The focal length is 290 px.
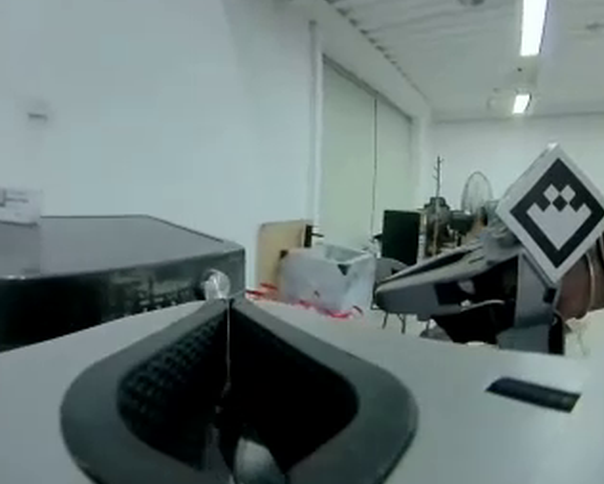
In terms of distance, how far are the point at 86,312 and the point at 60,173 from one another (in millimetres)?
929

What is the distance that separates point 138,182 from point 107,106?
394 mm

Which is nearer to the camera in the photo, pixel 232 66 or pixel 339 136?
pixel 232 66

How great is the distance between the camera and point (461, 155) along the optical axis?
16.706 feet

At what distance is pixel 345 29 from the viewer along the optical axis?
7.953 feet

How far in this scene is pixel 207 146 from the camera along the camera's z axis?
57.89 inches

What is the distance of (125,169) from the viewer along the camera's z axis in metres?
1.111

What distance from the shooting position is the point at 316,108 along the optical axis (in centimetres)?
226.1

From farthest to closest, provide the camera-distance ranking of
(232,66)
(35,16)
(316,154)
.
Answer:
(316,154)
(232,66)
(35,16)

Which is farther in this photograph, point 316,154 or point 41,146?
point 316,154

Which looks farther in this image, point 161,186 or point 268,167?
point 268,167

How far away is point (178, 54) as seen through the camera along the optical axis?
117.0 centimetres

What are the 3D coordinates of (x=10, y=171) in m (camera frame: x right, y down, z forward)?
(-1.088, -0.198, 0.712)

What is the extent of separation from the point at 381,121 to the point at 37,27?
413.5 centimetres

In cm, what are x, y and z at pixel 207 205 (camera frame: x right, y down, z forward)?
(-53.0, -19.3, 156.5)

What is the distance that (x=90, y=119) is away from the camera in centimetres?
91.5

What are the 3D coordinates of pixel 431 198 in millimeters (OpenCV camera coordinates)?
(2422, -724, 5403)

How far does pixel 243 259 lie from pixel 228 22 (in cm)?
159.0

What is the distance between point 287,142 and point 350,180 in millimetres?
1493

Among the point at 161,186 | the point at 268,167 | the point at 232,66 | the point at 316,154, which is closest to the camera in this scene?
the point at 161,186

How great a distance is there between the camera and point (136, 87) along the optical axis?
3.411 ft

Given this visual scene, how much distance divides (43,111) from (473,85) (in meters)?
5.253

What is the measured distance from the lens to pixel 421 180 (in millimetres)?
5271
